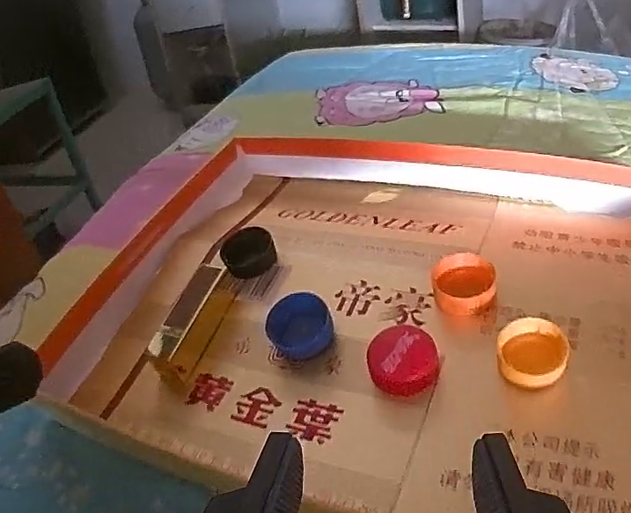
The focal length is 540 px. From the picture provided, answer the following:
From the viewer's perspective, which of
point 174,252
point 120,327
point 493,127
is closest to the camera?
point 120,327

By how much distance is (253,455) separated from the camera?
21.5 cm

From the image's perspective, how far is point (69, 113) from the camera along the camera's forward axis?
2583mm

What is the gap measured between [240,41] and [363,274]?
72.72 inches

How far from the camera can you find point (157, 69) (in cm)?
221.0

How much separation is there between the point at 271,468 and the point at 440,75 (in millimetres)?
477

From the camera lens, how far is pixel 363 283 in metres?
0.271

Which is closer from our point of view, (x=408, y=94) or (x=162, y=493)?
(x=162, y=493)

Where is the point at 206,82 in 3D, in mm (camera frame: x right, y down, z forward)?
(-449, -698, 2082)

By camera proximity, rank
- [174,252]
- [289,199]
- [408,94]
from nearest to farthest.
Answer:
[174,252]
[289,199]
[408,94]

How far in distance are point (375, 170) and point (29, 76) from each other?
2.606 metres

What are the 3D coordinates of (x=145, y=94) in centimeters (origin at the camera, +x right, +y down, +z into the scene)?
(-92.9, -87.6, 275.4)

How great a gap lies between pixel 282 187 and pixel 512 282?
18.2cm

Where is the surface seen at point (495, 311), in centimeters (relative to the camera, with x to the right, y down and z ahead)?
(8.3, 2.5, 24.0)

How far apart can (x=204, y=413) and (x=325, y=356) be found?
6.1 centimetres

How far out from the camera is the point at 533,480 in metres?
0.177

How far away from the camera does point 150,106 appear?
257.6 centimetres

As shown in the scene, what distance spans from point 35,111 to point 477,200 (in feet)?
8.685

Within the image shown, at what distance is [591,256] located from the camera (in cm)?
25.8

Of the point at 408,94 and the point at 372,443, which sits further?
the point at 408,94

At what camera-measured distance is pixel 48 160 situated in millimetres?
2325

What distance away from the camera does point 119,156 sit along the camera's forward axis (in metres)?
2.164
